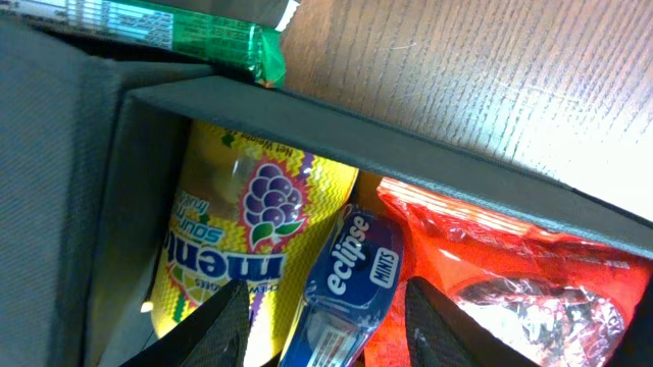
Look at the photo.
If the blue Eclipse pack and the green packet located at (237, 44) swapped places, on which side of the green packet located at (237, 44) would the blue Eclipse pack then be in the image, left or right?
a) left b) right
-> a) left
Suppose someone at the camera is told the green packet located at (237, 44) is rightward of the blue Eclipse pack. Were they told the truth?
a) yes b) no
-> b) no
